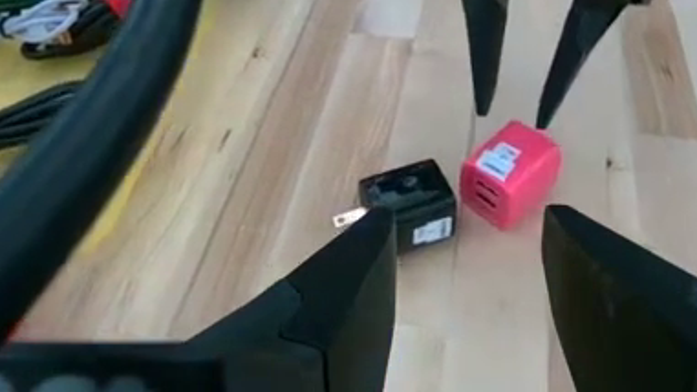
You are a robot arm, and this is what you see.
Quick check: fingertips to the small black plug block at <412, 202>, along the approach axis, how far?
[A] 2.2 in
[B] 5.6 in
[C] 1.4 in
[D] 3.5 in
B
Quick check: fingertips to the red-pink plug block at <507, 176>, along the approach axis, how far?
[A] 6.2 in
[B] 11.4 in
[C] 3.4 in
A
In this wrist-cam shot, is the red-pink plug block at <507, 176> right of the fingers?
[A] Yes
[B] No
A
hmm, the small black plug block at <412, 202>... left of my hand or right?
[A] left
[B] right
A
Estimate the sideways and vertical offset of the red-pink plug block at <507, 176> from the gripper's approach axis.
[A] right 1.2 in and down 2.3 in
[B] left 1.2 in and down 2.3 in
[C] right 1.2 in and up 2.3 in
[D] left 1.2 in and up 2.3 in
A
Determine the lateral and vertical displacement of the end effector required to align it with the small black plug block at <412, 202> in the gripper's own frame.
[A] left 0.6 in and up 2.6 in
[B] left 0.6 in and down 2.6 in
B
